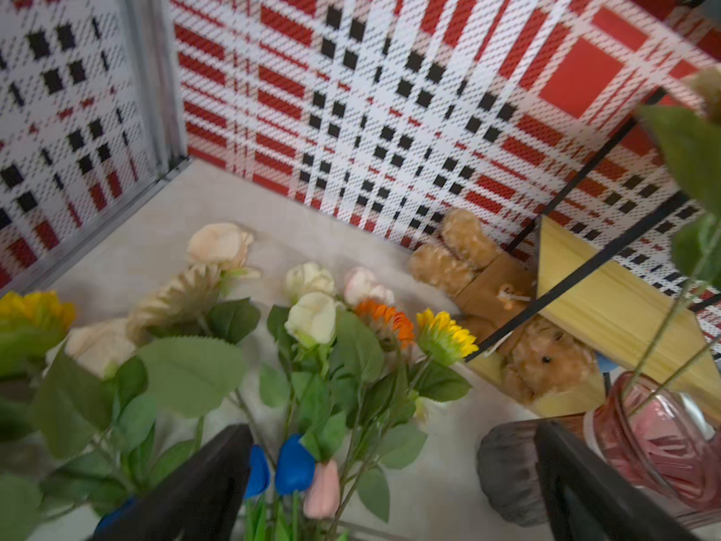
With y growing downward, would a filter keeping objects whose y is smaller than the y of the orange sunflower @ (385, 320) keep the pink tulip @ (322, 497)? Format: JSON
Answer:
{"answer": "no"}
If a sideways scanning beam hits the yellow sunflower @ (445, 341) after the pink tulip @ (322, 497), is it travelling toward the right or left? Format: JSON
Answer:
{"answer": "right"}
